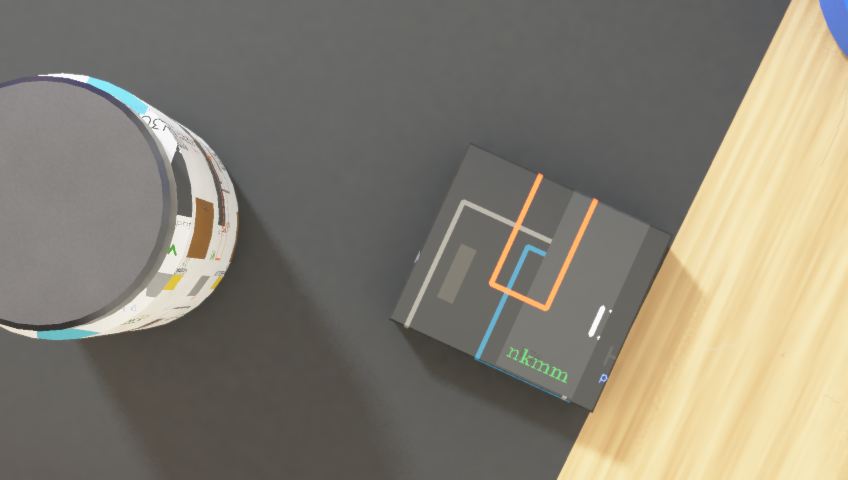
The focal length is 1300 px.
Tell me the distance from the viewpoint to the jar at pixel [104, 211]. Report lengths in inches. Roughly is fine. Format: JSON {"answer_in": 16}
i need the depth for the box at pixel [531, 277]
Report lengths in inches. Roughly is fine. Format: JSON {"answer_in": 20}
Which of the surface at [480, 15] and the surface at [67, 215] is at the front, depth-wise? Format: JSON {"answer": "surface at [67, 215]"}
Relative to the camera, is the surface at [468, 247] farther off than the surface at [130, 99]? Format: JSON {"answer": true}
